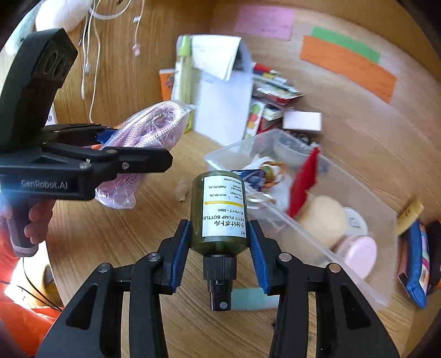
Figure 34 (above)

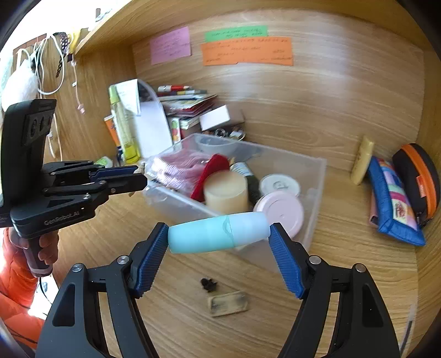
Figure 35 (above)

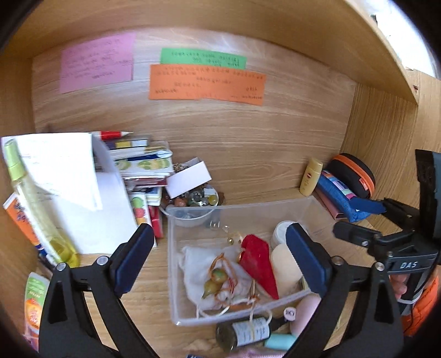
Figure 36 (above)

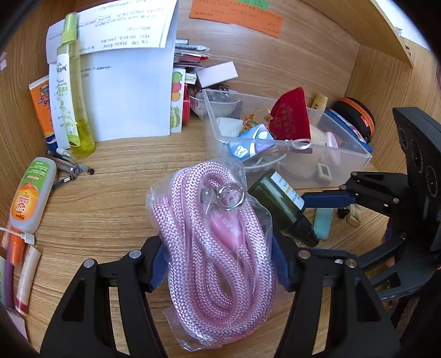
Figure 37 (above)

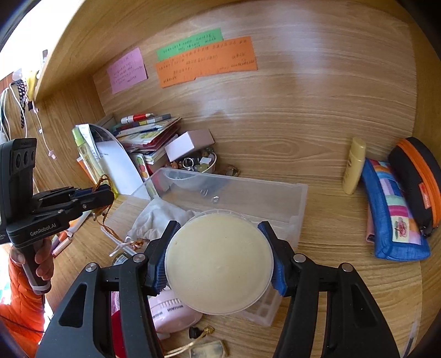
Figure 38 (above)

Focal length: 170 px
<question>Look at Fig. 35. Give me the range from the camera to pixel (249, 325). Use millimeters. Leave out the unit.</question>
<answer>130</answer>
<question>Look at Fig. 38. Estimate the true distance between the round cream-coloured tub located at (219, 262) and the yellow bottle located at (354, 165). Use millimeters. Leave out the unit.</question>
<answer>270</answer>
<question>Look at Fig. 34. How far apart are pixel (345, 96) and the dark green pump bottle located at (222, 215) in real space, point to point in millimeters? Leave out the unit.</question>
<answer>342</answer>
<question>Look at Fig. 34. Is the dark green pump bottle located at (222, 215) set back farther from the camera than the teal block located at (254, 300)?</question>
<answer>no</answer>
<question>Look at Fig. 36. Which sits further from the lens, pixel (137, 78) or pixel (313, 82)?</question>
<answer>pixel (313, 82)</answer>
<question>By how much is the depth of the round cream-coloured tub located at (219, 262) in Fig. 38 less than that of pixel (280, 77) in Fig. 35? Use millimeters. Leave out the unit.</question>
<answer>205</answer>
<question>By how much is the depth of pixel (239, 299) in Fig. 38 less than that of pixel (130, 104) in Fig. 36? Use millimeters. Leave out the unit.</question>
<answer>164</answer>
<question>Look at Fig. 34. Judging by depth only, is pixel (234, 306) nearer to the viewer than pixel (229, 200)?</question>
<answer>no</answer>
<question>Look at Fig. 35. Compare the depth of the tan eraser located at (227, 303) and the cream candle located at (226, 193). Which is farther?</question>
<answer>cream candle</answer>
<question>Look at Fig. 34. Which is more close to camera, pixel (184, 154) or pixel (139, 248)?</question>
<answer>pixel (139, 248)</answer>
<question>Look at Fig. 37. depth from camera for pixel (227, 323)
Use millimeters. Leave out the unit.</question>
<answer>66</answer>
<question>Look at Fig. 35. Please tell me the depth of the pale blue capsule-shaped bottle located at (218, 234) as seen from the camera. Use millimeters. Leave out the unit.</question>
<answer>108</answer>
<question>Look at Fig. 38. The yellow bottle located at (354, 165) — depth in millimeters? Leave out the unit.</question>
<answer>212</answer>
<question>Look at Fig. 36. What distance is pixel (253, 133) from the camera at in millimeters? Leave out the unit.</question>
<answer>330</answer>
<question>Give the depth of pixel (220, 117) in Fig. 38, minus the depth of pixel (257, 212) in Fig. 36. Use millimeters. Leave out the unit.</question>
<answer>48</answer>
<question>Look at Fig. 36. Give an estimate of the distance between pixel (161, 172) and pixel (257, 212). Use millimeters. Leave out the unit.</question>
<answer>162</answer>
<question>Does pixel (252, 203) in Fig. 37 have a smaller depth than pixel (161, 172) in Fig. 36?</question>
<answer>yes</answer>
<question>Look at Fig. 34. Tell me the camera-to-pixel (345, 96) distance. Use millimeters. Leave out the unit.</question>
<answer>233</answer>
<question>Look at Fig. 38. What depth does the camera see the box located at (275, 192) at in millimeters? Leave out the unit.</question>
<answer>217</answer>
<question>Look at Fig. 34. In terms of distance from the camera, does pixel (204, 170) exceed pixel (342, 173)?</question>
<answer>yes</answer>
